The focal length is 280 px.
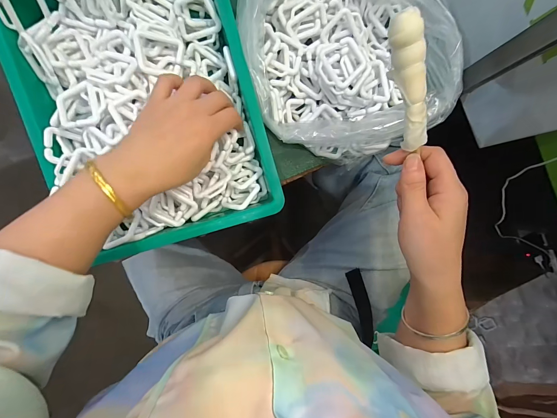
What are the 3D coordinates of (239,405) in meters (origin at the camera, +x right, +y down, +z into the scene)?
(-0.026, 0.131, 0.179)

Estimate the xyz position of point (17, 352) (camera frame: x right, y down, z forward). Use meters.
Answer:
(-0.193, 0.106, 0.200)

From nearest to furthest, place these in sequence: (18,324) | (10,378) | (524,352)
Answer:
(10,378) → (18,324) → (524,352)

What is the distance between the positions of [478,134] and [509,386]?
1.195 meters

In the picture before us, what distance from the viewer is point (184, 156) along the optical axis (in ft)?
0.885

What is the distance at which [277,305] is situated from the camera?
0.283m

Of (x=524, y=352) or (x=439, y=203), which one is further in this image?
(x=524, y=352)

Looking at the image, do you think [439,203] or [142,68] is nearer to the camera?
[439,203]

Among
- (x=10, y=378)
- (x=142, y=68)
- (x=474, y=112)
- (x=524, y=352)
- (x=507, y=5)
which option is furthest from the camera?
(x=524, y=352)

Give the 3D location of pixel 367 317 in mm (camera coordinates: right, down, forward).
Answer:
(150, 184, 460)

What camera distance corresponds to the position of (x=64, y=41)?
0.340m

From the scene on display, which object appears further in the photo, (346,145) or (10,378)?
(346,145)

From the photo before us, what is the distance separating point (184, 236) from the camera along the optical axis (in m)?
0.366

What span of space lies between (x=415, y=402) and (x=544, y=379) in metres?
1.296

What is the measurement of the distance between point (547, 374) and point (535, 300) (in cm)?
31.6

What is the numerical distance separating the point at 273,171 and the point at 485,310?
44.66 inches

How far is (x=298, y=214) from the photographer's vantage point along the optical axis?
3.496ft

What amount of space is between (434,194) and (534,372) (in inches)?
51.39

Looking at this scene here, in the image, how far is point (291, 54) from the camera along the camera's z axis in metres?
0.371

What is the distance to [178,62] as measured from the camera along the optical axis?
342 millimetres

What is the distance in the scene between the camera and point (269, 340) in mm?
232

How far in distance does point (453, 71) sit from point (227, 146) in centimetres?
28.0

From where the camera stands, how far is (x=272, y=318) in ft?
0.854
